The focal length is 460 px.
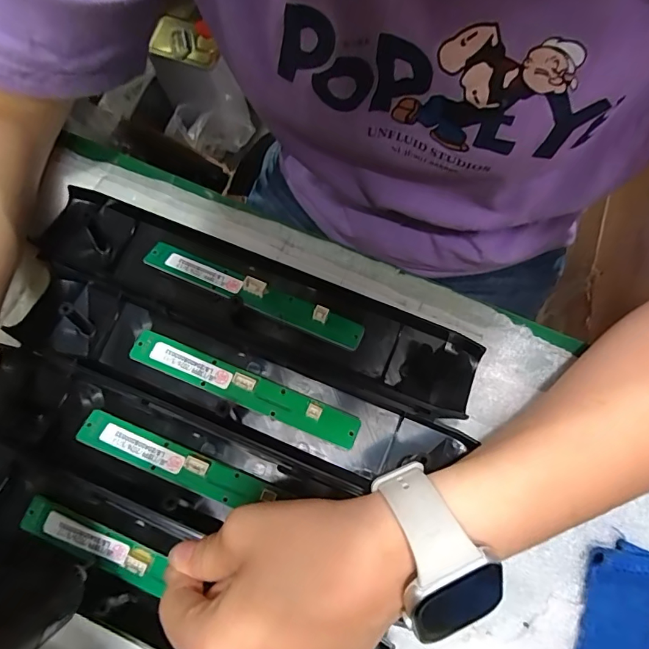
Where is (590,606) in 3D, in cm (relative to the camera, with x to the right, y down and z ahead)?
(14.1, 14.9, 24.2)

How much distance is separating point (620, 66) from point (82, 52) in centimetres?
26.2

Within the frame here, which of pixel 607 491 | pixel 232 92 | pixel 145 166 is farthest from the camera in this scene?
pixel 232 92

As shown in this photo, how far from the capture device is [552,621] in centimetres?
24.2

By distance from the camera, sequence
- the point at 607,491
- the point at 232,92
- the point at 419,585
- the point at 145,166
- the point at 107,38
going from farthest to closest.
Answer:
1. the point at 232,92
2. the point at 145,166
3. the point at 107,38
4. the point at 607,491
5. the point at 419,585

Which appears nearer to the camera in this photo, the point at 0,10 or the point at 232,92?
the point at 0,10

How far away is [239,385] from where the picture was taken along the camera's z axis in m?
0.26

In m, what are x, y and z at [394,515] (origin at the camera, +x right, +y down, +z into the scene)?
(0.028, 0.076, 0.181)

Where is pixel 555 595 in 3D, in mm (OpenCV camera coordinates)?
(124, 145, 244)

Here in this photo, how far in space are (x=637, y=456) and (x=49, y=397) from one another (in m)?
0.31

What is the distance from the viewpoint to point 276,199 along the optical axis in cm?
52.7

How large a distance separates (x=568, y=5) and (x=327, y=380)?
0.21 meters

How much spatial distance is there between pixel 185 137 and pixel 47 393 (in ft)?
2.68

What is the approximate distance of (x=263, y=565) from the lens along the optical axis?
0.592 feet

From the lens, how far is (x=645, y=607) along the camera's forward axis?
240 mm

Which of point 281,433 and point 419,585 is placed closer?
point 419,585

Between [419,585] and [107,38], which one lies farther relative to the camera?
[107,38]

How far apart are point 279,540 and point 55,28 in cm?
26.1

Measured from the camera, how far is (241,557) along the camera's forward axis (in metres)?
0.19

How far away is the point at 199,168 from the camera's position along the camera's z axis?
93.4cm

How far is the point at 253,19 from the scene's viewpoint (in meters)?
0.23

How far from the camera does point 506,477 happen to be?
0.19 metres

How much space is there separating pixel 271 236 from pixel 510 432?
0.603ft
